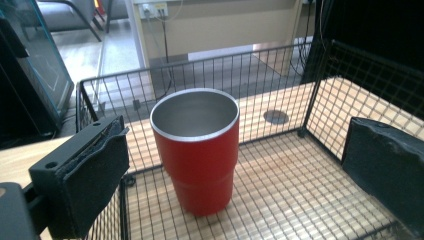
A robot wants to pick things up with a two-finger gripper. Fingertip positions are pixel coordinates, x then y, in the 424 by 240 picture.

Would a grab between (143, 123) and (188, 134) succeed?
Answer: Yes

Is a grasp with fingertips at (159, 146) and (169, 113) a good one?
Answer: No

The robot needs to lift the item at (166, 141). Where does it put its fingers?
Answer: [[147, 149], [243, 146]]

